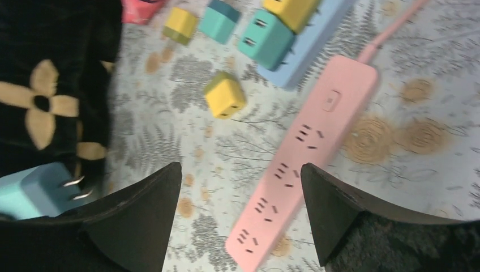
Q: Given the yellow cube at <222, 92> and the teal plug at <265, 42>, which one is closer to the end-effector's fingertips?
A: the teal plug
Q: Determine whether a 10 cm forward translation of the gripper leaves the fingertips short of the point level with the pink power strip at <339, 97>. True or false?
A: false
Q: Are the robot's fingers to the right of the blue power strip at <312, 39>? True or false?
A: false
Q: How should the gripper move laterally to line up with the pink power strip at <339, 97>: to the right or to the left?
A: right
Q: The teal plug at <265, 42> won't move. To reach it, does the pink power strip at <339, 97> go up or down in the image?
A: up
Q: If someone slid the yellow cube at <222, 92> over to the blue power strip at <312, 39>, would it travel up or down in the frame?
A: up
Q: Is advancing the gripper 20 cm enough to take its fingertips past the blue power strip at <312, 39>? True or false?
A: true
